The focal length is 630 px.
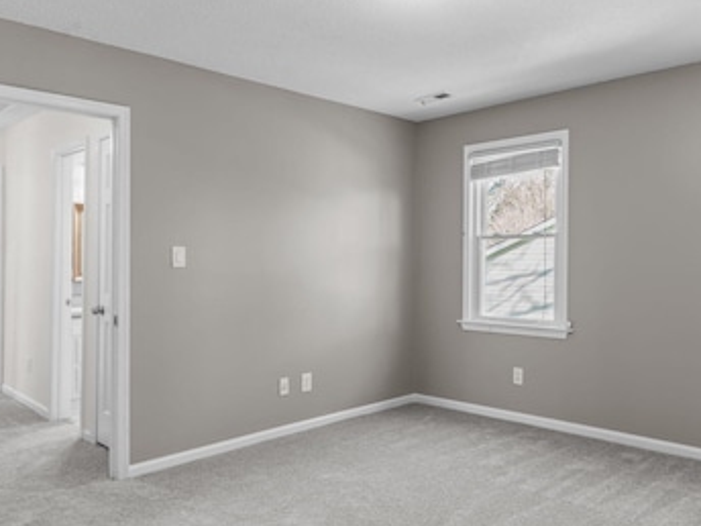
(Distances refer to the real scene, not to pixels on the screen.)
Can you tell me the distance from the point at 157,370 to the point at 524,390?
8.76 feet

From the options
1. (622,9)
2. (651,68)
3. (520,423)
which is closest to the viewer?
(622,9)

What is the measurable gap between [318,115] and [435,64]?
4.05 feet

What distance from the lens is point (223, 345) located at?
14.6 feet

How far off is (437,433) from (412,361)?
1.14 m

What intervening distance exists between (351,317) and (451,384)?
107 cm

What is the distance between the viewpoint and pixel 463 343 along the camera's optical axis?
534cm

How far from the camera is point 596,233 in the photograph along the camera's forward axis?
14.4 feet

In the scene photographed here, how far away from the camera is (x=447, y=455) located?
163 inches

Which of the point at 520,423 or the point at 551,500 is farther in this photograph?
the point at 520,423

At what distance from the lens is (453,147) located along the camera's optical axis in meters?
5.41

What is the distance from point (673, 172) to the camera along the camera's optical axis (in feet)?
13.0

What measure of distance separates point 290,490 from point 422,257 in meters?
2.64

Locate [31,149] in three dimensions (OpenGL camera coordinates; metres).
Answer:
(-2.72, 0.99, -5.80)

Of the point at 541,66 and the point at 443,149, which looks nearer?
the point at 541,66

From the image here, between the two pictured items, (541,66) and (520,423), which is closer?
(541,66)

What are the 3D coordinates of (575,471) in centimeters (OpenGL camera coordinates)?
(137, -126, -374)

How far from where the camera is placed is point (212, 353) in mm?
4388

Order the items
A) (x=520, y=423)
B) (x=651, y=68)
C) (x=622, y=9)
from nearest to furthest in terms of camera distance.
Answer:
1. (x=622, y=9)
2. (x=651, y=68)
3. (x=520, y=423)

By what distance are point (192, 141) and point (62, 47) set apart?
0.90 metres

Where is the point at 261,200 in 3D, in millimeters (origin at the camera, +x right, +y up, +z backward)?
(-616, 453, -4636)

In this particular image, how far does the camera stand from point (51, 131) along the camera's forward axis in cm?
544

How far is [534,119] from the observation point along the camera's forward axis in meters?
4.78
